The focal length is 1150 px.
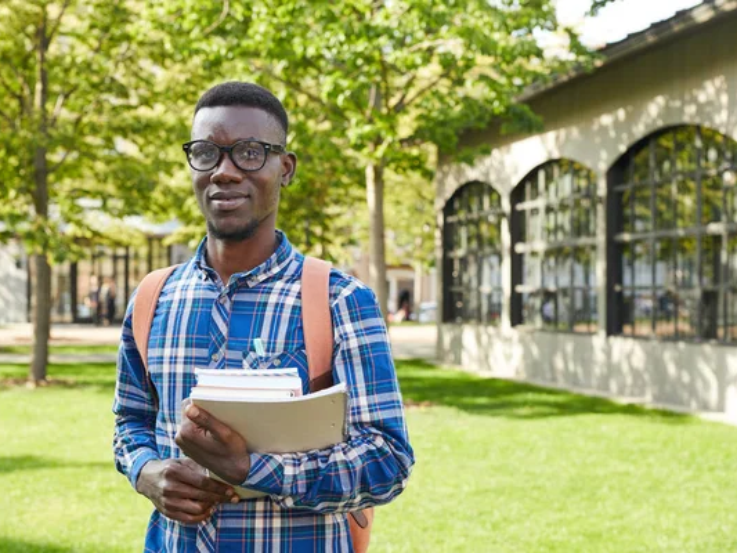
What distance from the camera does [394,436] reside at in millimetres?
2349

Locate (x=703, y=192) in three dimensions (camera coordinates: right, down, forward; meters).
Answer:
(4.77, -1.19, 16.52)

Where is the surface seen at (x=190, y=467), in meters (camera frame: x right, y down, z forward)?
(-0.35, 0.38, 2.28)

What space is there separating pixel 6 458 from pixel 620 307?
11255 mm

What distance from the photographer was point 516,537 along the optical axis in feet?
26.0

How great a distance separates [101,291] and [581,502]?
1559 inches

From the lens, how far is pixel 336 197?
29632mm

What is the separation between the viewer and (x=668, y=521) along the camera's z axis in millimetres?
8422

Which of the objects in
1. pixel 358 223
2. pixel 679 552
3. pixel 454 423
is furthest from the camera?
pixel 358 223

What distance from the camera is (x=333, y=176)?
2293 centimetres

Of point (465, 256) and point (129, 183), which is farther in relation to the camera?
point (465, 256)

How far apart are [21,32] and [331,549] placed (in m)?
17.8

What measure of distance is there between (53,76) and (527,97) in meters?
8.26

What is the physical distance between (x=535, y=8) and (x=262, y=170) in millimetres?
13672

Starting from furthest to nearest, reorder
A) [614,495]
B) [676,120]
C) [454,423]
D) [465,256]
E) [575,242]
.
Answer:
[465,256] → [575,242] → [676,120] → [454,423] → [614,495]

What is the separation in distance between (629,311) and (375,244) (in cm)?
466

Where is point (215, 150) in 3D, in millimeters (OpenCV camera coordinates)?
(-331, -273, 2482)

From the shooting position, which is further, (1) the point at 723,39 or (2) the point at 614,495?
(1) the point at 723,39

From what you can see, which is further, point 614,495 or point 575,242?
point 575,242

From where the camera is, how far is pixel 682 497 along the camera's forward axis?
9395 millimetres

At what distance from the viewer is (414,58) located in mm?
14767

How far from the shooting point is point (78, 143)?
18.8 metres

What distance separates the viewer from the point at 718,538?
7866 millimetres
